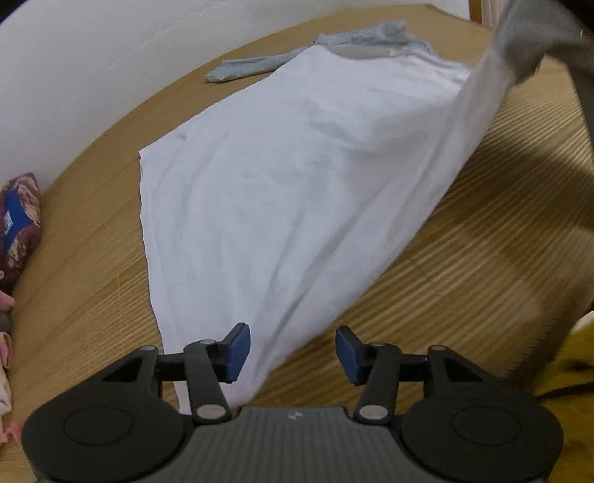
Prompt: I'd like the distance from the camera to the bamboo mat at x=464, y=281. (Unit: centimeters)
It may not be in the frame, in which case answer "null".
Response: ~16.8 centimeters.

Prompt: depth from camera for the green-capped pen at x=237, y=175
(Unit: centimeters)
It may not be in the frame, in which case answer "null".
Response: null

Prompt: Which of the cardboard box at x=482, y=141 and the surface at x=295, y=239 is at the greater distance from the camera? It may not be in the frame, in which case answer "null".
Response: null

